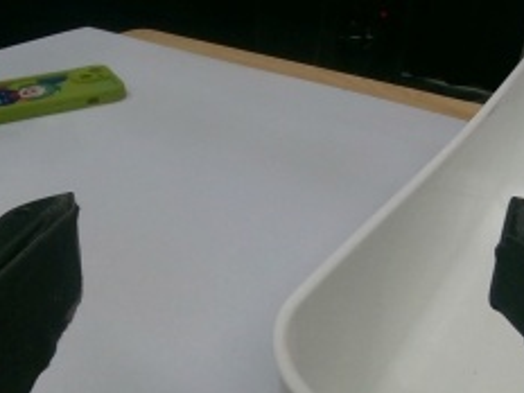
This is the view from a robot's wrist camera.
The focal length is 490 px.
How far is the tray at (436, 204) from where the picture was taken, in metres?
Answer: 0.176
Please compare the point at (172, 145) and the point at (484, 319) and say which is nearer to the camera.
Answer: point at (484, 319)
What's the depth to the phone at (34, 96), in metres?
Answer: 0.425
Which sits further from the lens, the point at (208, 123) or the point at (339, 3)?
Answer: point at (339, 3)
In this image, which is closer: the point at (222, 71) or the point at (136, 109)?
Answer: point at (136, 109)
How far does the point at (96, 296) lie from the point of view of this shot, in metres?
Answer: 0.238
